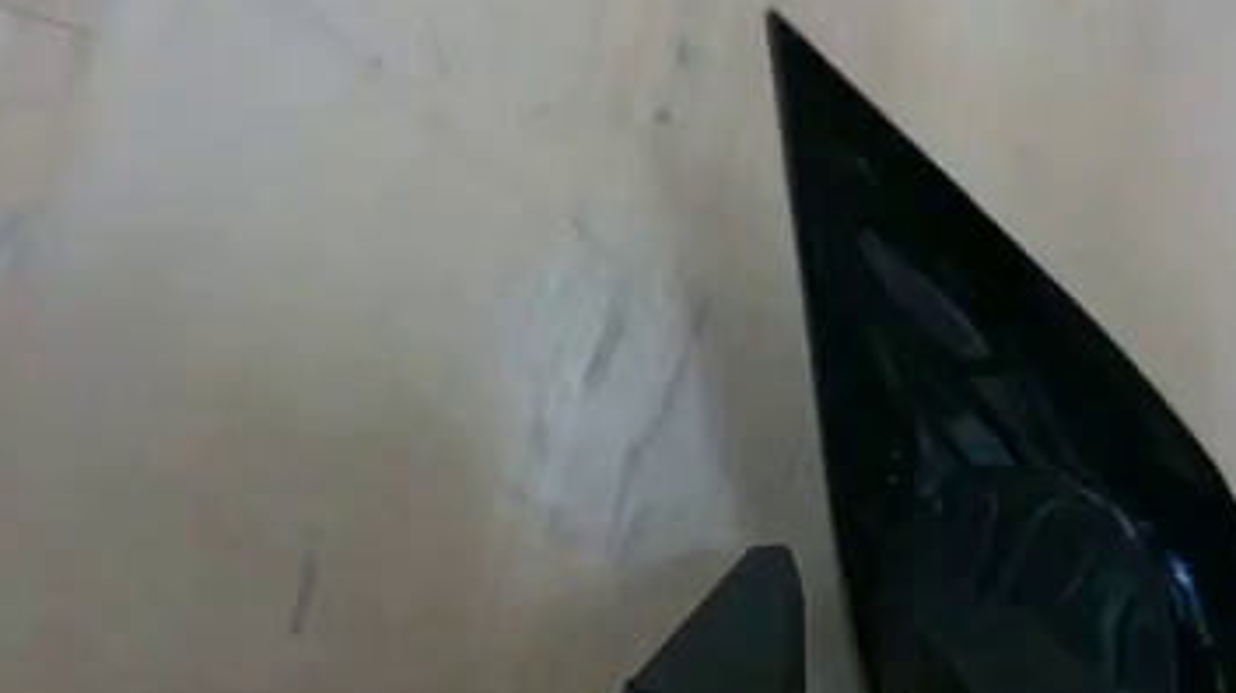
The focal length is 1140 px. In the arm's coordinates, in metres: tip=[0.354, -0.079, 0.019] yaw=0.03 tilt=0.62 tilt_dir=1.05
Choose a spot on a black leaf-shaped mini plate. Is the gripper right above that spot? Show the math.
Black leaf-shaped mini plate: pixel (1031, 467)
Spot straight below the gripper: (814, 603)
Offset right in the image ~ 0.018 m
Offset up in the image ~ 0.014 m
Image right, in the arm's axes = (cos(yaw), sin(yaw)) = (cos(0.03), sin(0.03)) = (1.000, 0.030)
Image up, in the arm's axes = (-sin(yaw), cos(yaw)) = (-0.030, 1.000)
Move = offset right * image right + offset up * image up = 0.018 * (1.000, 0.030) + 0.014 * (-0.030, 1.000) = (0.018, 0.015) m
New position = tip + move = (0.354, -0.079) + (0.018, 0.015) = (0.372, -0.064) m
Length of the move = sqrt(0.018**2 + 0.015**2) = 0.023 m
Lined up (within 0.02 m)? 0.023 >= 0.02, so no
